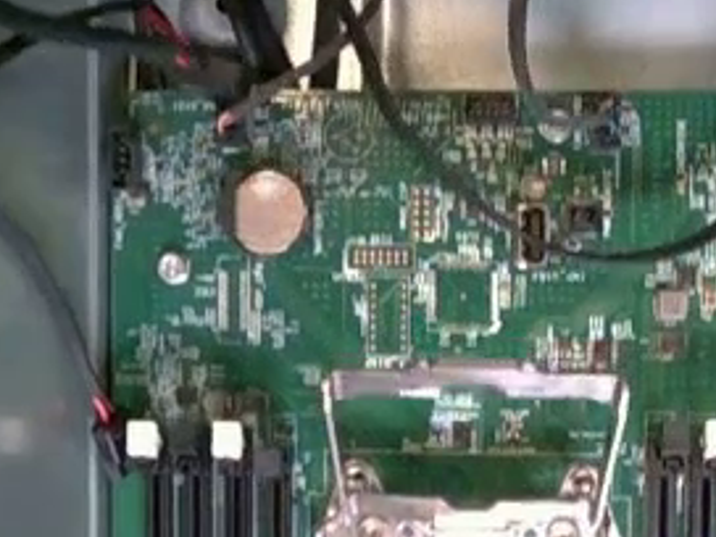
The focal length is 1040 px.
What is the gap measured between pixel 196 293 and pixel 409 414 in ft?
0.20

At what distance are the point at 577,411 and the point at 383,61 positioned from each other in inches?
4.01

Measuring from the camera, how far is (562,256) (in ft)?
0.83

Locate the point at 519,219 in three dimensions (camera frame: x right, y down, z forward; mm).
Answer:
(40, -12, 252)

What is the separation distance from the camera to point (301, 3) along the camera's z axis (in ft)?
0.91

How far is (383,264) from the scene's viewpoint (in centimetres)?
25.7

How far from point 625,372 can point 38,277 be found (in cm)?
13.9

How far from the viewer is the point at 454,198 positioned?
256 mm

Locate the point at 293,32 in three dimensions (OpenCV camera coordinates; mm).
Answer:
(-17, -62, 275)

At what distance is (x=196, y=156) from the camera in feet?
0.86

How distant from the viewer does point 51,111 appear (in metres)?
0.23

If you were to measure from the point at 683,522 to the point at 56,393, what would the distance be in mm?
152

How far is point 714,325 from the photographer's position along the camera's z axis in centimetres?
25.0

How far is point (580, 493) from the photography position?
251 mm

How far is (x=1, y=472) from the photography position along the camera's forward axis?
0.682 feet

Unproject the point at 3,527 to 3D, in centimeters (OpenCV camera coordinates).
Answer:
(-7.0, 5.2, 20.8)

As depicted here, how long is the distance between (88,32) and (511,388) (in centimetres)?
10.4

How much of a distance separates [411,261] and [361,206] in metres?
0.02
